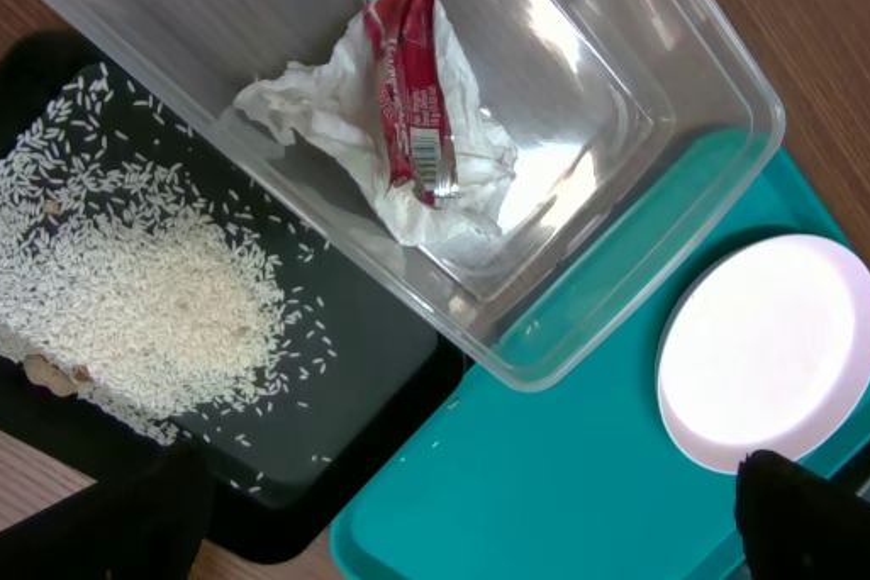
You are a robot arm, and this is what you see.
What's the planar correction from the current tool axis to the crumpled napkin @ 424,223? Left: 2.8 centimetres, then down: 3.2 centimetres
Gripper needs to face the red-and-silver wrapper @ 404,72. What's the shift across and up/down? Left: 3.6 centimetres, then up: 4.4 centimetres
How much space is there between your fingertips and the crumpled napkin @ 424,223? 21.3 centimetres
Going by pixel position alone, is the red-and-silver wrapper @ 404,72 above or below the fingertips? Above
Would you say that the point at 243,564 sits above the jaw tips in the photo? No
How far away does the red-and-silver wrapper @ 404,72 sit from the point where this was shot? 26.9 centimetres
